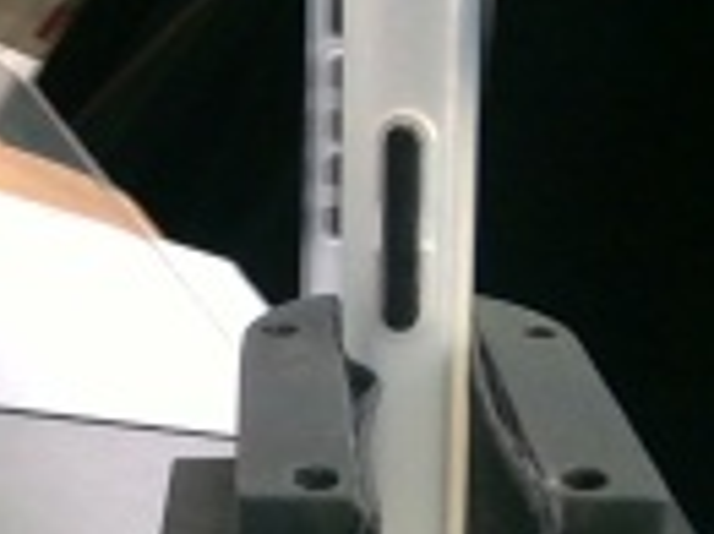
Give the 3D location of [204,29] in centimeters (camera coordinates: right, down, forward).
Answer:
(-18.8, -28.6, 144.4)

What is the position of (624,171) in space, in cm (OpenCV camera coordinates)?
(27.6, -9.9, 126.9)

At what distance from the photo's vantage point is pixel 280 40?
1.47m

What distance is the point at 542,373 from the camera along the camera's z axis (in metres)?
0.09

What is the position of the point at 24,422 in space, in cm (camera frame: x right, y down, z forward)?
(-11.2, 5.2, 38.7)

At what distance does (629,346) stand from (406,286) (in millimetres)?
1181

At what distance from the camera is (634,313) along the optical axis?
1.25m

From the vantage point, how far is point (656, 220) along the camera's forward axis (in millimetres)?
1244

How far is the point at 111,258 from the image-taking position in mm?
551

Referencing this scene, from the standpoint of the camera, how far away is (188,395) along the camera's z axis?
1.606ft

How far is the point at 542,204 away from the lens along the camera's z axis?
52.34 inches

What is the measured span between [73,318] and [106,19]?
42.55 inches

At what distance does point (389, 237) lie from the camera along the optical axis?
0.10m

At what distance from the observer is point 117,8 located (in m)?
1.48
